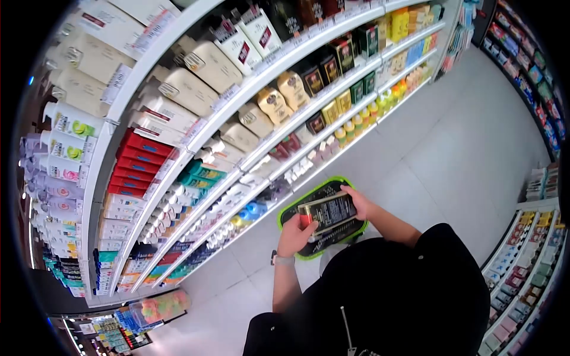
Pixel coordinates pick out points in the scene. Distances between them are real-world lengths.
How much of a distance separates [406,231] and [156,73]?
0.748 metres

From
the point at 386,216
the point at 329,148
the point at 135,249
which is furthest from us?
the point at 329,148

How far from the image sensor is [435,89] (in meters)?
1.083

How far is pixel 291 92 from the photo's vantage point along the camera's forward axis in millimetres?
630

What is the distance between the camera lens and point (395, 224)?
43.3 cm

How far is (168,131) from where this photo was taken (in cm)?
42.4

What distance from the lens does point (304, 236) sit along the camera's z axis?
0.453 metres

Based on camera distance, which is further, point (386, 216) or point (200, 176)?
point (200, 176)

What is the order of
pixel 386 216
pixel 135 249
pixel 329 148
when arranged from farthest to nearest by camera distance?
pixel 329 148 → pixel 135 249 → pixel 386 216

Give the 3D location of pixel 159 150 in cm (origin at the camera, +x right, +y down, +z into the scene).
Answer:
(-41.0, -9.6, 44.4)

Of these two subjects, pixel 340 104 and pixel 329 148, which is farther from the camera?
pixel 329 148

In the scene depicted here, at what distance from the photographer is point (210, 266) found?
1545mm

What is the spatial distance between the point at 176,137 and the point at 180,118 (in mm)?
69

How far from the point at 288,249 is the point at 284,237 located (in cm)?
3.6

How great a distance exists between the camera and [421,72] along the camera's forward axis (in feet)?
3.282

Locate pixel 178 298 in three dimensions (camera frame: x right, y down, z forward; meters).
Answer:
(-1.306, 1.335, 1.450)

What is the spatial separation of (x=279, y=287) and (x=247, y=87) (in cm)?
57.5

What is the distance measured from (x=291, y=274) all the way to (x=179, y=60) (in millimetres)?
654

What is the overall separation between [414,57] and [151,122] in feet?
4.877

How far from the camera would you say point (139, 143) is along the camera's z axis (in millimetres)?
368

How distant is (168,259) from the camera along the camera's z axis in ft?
3.612

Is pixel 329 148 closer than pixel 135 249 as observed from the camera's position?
No

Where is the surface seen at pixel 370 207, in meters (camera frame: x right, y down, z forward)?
(0.235, 0.080, 0.520)
